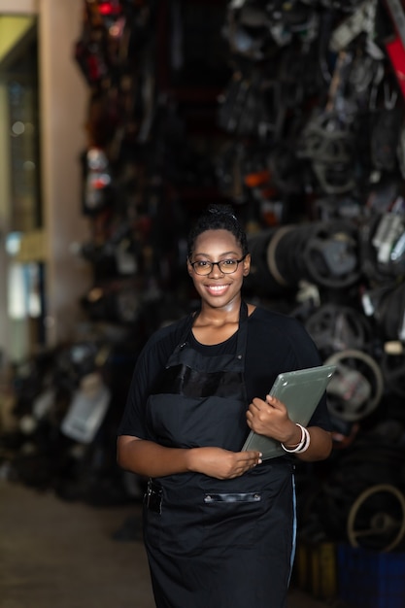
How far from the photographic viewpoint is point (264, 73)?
6.53 metres

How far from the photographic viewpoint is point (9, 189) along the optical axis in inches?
672

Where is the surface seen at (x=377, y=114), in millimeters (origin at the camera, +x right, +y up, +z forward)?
(846, 919, 5164)

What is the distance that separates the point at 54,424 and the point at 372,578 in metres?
5.30

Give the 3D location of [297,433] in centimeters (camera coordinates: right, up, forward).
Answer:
(23, -32, 262)

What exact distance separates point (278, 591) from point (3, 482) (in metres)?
6.97

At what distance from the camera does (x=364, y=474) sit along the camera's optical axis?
5.11 m

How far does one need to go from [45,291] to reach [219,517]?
11.7m

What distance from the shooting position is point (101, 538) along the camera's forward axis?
6926 mm

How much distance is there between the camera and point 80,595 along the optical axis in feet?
18.1

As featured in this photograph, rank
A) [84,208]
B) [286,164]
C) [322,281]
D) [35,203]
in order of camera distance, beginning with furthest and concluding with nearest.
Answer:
[35,203], [84,208], [286,164], [322,281]

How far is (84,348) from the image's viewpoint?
8281 millimetres

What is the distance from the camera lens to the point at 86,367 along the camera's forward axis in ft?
26.8

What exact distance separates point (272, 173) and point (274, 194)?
0.84 feet

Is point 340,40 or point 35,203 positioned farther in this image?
point 35,203

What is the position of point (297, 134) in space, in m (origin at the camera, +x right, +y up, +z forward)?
(0.55, 0.98, 6.18)

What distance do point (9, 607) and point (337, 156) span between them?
2.84 m

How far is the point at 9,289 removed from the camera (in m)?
16.7

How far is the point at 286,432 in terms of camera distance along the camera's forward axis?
8.45 feet

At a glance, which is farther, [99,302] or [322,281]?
[99,302]

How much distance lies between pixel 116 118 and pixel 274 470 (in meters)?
7.10

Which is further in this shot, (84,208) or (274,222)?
(84,208)

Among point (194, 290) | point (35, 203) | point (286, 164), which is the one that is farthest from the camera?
point (35, 203)
